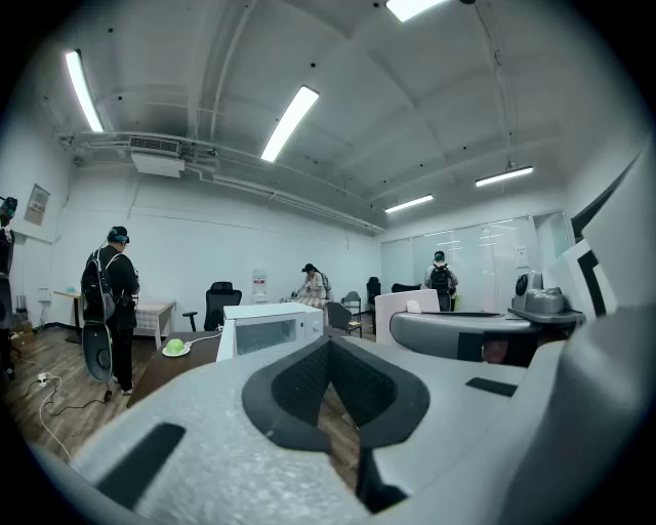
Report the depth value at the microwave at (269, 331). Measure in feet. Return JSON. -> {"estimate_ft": 2.7}
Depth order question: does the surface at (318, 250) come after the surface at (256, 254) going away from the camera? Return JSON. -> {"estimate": true}
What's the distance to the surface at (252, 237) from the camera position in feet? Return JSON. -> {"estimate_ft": 9.4}
